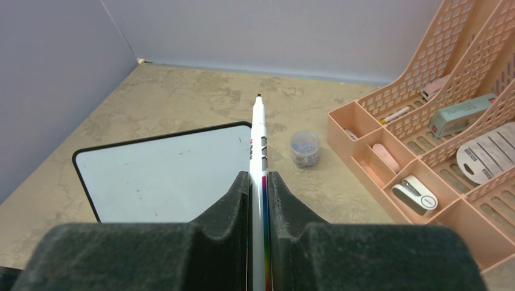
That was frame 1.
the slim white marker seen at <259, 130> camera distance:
6 inches
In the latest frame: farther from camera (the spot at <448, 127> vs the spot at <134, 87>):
the spot at <134, 87>
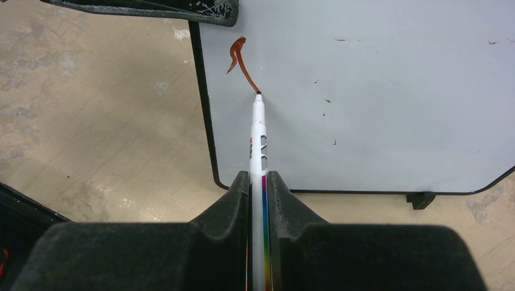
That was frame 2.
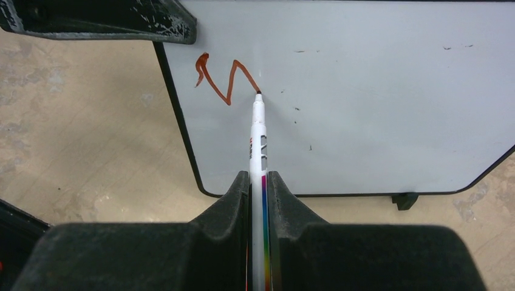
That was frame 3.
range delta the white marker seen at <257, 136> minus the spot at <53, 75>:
-6 inches
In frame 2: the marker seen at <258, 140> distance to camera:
6 inches
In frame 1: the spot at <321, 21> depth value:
24 inches
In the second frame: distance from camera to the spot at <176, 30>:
12 inches
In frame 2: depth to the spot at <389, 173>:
10 inches
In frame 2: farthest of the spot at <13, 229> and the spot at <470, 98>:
the spot at <13, 229>
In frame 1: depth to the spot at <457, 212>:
15 inches
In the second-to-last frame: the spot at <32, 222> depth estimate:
11 inches
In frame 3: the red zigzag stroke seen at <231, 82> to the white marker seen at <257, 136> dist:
2 inches
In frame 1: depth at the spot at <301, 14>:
24 inches
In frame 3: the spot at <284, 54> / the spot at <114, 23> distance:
4 inches
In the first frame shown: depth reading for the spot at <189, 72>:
33 inches
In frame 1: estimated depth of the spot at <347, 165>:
21 inches
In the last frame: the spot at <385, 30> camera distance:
6 inches
